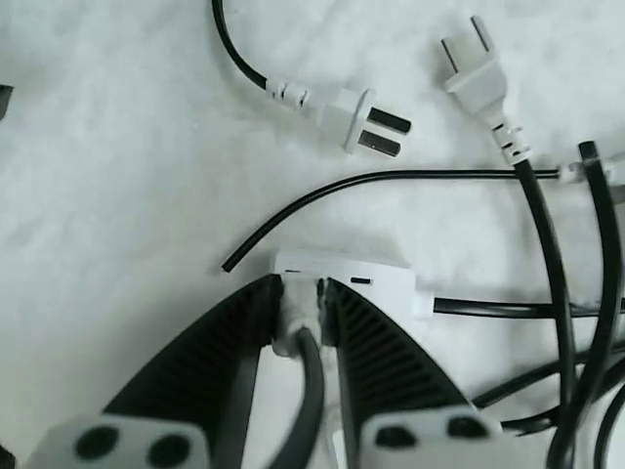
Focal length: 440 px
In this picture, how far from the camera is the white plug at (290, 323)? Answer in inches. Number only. 4.7
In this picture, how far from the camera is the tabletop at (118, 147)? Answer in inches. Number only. 7.1
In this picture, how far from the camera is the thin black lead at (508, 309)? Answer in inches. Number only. 6.1
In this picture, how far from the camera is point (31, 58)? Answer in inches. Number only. 7.5
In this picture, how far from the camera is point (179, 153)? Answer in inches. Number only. 7.0
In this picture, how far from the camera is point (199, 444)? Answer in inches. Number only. 2.8
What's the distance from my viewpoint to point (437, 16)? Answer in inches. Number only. 6.9
